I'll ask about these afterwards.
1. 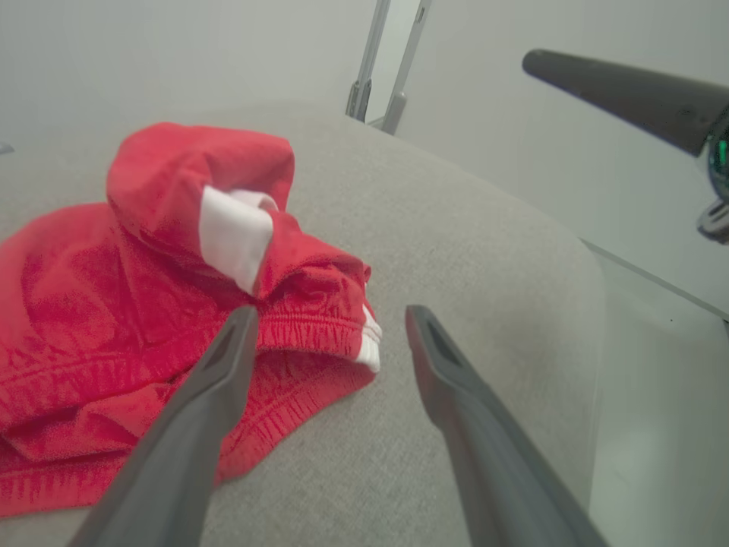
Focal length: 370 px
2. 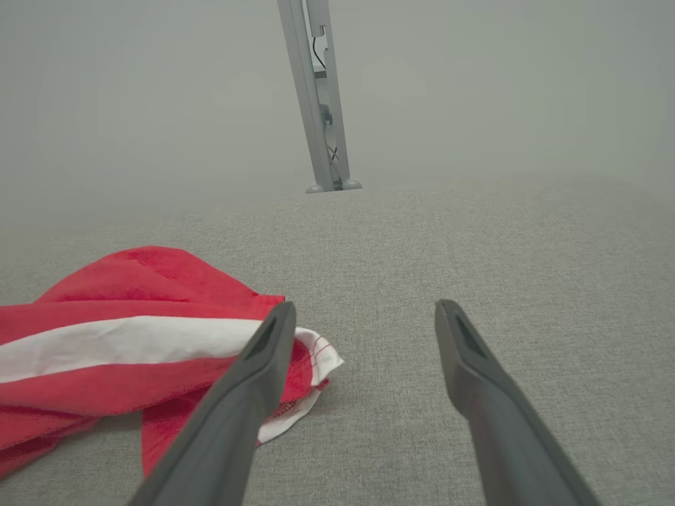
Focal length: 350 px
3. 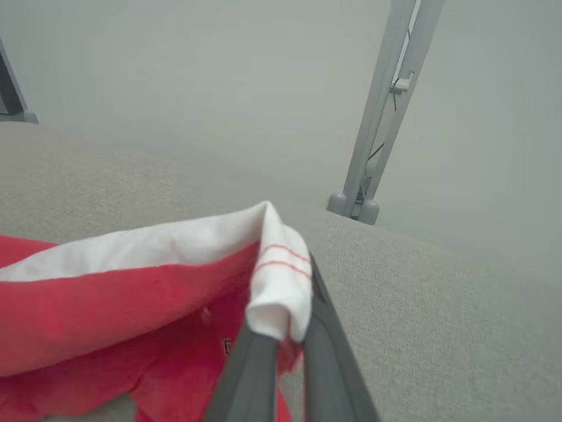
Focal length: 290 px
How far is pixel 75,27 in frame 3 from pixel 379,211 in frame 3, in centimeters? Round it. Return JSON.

{"answer_cm": 82}

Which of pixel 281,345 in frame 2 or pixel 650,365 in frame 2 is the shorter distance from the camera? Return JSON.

{"answer": "pixel 281,345 in frame 2"}

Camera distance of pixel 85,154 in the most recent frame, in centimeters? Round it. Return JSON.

{"answer_cm": 44}

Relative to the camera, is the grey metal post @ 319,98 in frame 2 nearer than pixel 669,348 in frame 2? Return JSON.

{"answer": false}

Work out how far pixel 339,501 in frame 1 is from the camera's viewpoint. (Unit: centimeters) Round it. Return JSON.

{"answer_cm": 16}

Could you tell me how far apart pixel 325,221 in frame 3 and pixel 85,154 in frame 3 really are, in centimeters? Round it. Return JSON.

{"answer_cm": 37}

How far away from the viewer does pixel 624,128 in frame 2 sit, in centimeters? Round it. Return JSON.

{"answer_cm": 62}

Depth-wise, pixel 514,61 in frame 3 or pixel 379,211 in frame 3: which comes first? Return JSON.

{"answer": "pixel 514,61 in frame 3"}

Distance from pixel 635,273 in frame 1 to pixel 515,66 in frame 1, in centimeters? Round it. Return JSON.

{"answer_cm": 61}

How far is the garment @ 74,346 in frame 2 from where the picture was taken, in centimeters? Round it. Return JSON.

{"answer_cm": 18}

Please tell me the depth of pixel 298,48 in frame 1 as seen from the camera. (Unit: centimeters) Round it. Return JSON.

{"answer_cm": 89}

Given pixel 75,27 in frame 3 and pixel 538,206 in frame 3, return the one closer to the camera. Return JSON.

{"answer": "pixel 538,206 in frame 3"}

